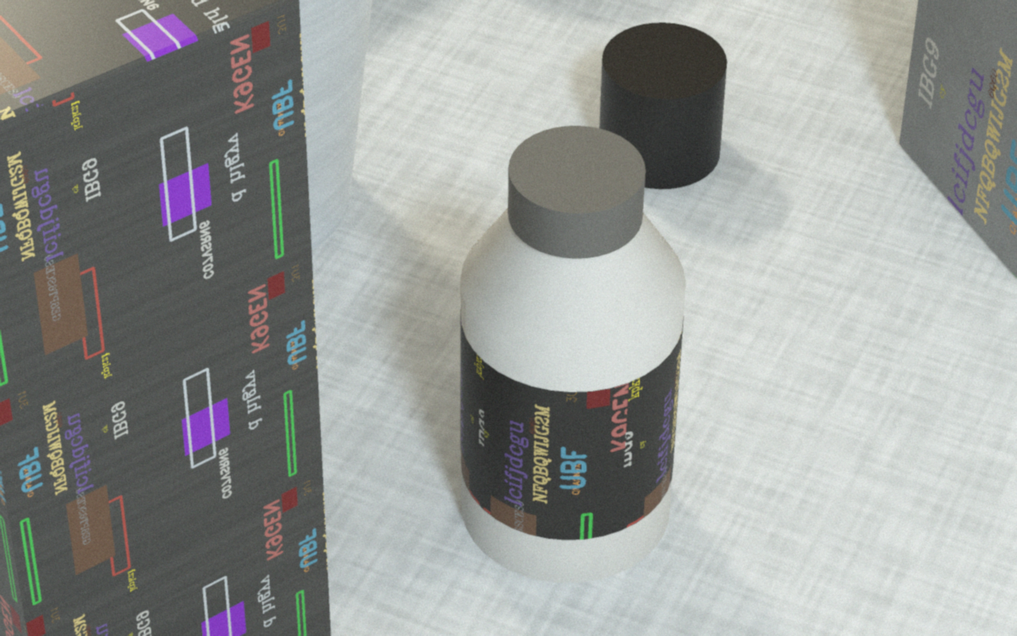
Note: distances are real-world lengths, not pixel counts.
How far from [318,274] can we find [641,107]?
9.8 centimetres

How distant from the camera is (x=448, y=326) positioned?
0.739 m

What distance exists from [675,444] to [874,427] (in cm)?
5.1

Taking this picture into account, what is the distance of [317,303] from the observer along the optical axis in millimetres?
745

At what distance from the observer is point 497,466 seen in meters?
0.656

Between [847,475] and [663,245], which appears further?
[847,475]

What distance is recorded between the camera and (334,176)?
0.748 m

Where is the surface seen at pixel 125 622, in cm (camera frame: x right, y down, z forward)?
(-8.1, 6.5, 60.2)

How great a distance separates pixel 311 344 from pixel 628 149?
0.088 metres

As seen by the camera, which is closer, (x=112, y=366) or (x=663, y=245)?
(x=112, y=366)

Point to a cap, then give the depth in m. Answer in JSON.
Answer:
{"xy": [666, 99], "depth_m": 0.759}

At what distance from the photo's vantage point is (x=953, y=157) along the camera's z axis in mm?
767

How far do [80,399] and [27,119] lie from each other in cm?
7.2

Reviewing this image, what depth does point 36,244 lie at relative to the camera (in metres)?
0.524

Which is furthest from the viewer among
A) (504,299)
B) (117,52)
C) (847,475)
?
(847,475)

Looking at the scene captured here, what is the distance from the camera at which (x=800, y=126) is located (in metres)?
0.802

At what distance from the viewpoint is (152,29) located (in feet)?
1.706

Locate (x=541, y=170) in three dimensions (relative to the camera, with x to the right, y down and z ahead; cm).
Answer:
(0.7, -3.2, 62.0)
